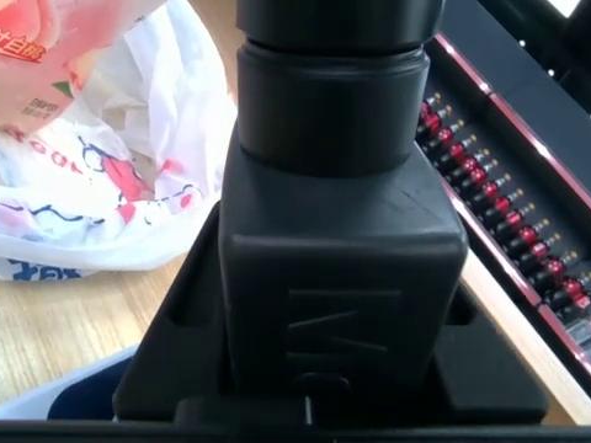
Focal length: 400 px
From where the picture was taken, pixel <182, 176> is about 12 inches away.
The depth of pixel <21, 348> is 6 inches.
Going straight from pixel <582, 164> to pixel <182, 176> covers 72 inches.
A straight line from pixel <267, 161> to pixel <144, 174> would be 11 inches long.
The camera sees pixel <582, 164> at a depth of 65 inches.
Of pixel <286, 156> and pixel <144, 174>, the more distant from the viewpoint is pixel <144, 174>.
